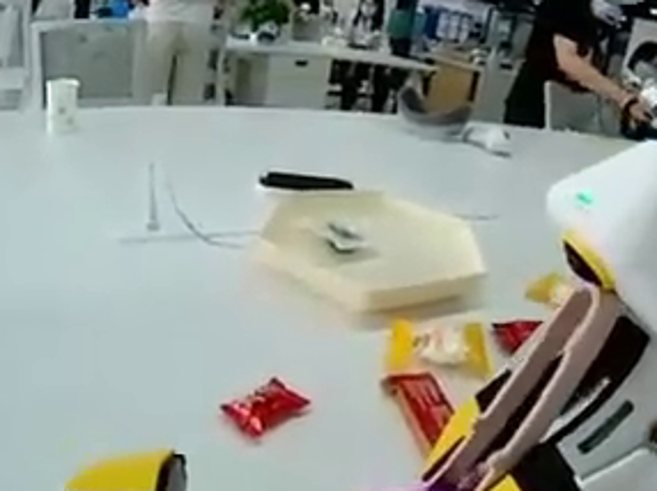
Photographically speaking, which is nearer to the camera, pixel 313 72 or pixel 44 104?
pixel 44 104

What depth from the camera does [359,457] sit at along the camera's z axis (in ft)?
0.825

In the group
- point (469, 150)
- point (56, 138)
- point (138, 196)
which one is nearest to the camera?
point (138, 196)

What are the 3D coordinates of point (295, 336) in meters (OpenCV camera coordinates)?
(-0.025, 0.065, 0.348)

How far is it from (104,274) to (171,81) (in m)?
2.141

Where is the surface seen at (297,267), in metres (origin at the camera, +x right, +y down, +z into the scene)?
(-0.026, 0.018, 0.398)

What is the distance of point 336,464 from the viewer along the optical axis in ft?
0.808

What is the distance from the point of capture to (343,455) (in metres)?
0.253

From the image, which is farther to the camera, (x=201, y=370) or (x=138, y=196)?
(x=138, y=196)

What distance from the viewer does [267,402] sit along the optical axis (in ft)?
0.896

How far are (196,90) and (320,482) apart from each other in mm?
2383

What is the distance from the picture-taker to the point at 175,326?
339 mm

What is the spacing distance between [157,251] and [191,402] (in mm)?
194

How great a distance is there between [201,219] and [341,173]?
25.8 centimetres

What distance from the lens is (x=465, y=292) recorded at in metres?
0.428

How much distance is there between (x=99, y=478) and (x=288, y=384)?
21.7 cm

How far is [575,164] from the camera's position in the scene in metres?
1.001

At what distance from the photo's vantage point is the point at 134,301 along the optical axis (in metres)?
0.359

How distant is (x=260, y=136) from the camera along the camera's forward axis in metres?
0.827

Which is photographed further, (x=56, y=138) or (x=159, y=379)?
(x=56, y=138)

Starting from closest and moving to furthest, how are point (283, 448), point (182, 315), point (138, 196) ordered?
point (283, 448), point (182, 315), point (138, 196)

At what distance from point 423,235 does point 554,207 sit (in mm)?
351

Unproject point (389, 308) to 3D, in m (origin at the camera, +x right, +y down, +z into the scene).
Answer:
(0.048, 0.051, 0.385)
